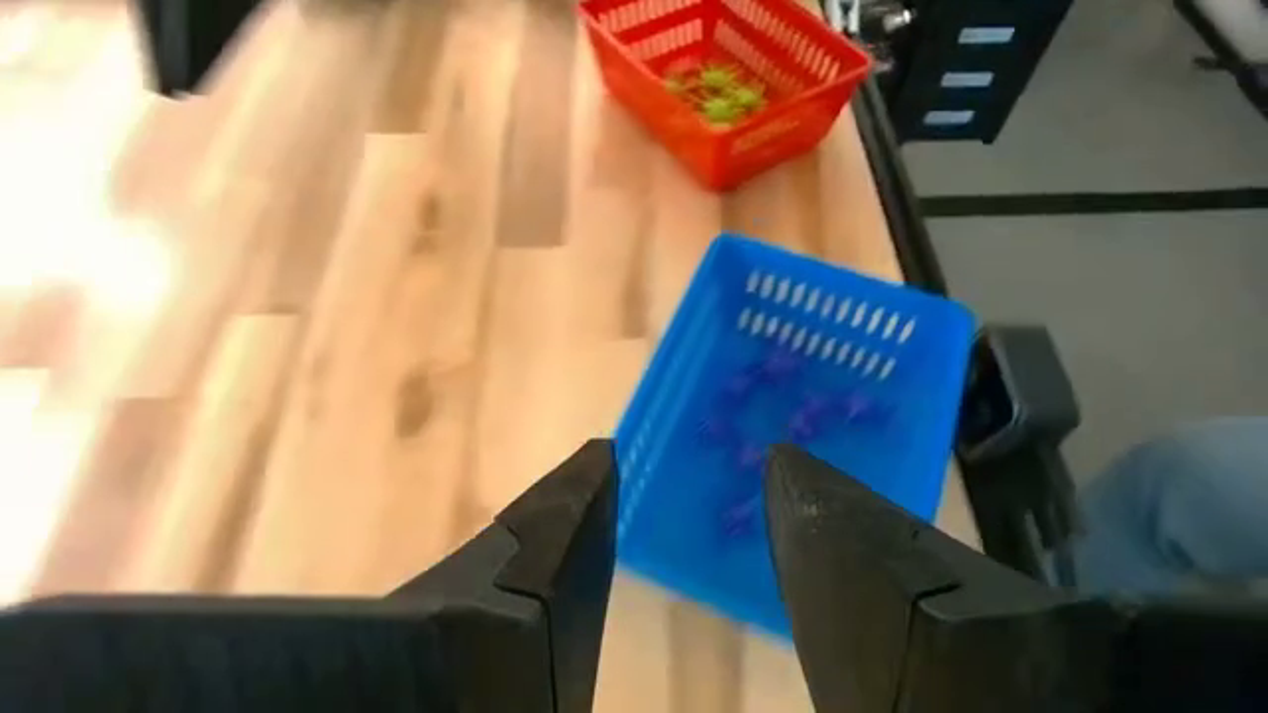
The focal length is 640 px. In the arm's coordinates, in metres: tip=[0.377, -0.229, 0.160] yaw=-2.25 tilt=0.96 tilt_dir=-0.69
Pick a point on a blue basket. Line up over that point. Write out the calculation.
Blue basket: pixel (833, 327)
Spot straight below the gripper: (663, 662)
Offset right in the picture: about 0.081 m
Offset up in the picture: about 0.137 m
Picture right, in the arm's axes = (cos(yaw), sin(yaw)) = (cos(-2.25), sin(-2.25)) = (-0.628, -0.778)
Picture up, in the arm's axes = (-sin(yaw), cos(yaw)) = (0.778, -0.628)
Move = offset right * picture right + offset up * picture up = 0.081 * (-0.628, -0.778) + 0.137 * (0.778, -0.628) = (0.056, -0.149) m
New position = tip + move = (0.377, -0.229) + (0.056, -0.149) = (0.433, -0.378) m
Distance to move = sqrt(0.056^2 + (-0.149)^2) = 0.159 m
Lined up to begin with (within 0.02 m)? 0.159 >= 0.02, so no
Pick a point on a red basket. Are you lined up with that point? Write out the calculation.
Red basket: pixel (763, 139)
Spot straight below the gripper: (663, 662)
Offset right in the picture: about 0.062 m
Offset up in the picture: about 0.264 m
Picture right, in the arm's axes = (cos(yaw), sin(yaw)) = (cos(-2.25), sin(-2.25)) = (-0.628, -0.778)
Picture up, in the arm's axes = (-sin(yaw), cos(yaw)) = (0.778, -0.628)
Move = offset right * picture right + offset up * picture up = 0.062 * (-0.628, -0.778) + 0.264 * (0.778, -0.628) = (0.166, -0.214) m
New position = tip + move = (0.377, -0.229) + (0.166, -0.214) = (0.543, -0.443) m
Distance to move = sqrt(0.166^2 + (-0.214)^2) = 0.271 m
Lined up (within 0.02 m)? 0.271 >= 0.02, so no
